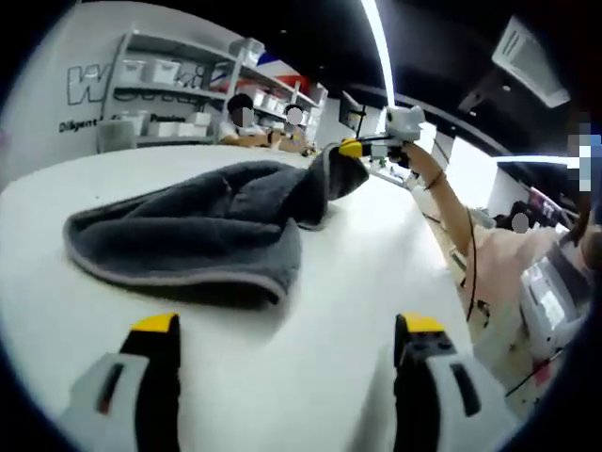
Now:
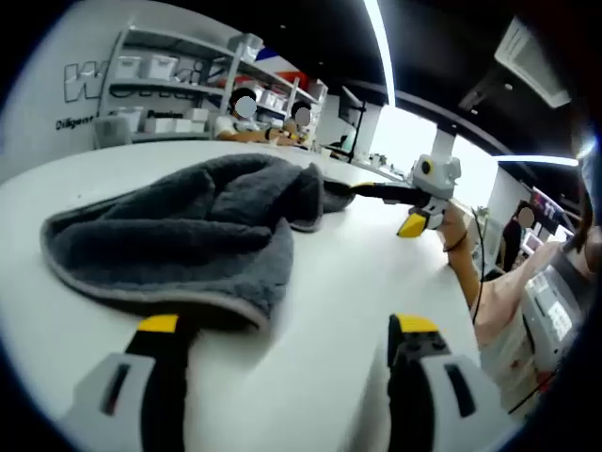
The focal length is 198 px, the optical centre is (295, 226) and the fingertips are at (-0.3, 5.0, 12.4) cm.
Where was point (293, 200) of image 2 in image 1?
[300, 200]
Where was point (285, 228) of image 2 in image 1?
[293, 226]
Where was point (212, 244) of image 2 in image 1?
[230, 239]
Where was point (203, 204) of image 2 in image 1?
[221, 205]
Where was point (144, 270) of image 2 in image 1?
[169, 261]
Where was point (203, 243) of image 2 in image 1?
[223, 238]
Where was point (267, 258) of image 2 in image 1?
[278, 251]
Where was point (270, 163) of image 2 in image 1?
[279, 169]
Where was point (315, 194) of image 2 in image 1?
[321, 196]
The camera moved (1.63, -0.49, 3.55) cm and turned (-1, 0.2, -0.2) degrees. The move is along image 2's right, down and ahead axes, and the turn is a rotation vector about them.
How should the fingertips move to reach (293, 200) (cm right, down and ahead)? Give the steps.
Same point in image 1: (300, 200)
Lens distortion: small
With the camera's turn undone = (300, 200) rotated by (1, -0.2, 0.2) degrees = (299, 196)
Parallax in x = 299 − 293 = 6 px, too small to triangulate
Depth ≈ 28.3 cm
Right of the camera = (x − centre x) × depth / focal length = (293 − 295) × 28.3 / 198 = -0.3 cm
Down from the camera = (y − centre y) × depth / focal length = (200 − 226) × 28.3 / 198 = -3.7 cm
From the fingertips = (right, down, depth) − fingertips = (-0.3, -3.7, 28.3) − (-0.3, 5.0, 12.4) = (0.0, -8.7, 15.9) cm
Between the fingers? no
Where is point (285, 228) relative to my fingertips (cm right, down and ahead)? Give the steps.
Same point in image 1: (293, 226)
Lens distortion: small
With the camera's turn undone = (293, 226) rotated by (1, -0.2, 0.2) degrees = (292, 223)
Parallax in x = 292 − 285 = 7 px, too small to triangulate
Depth ≈ 22.5 cm
Right of the camera = (x − centre x) × depth / focal length = (285 − 295) × 22.5 / 198 = -1.1 cm
Down from the camera = (y − centre y) × depth / focal length = (228 − 226) × 22.5 / 198 = 0.2 cm
From the fingertips = (right, down, depth) − fingertips = (-1.1, 0.2, 22.5) − (-0.3, 5.0, 12.4) = (-0.8, -4.8, 10.1) cm
Between the fingers? no
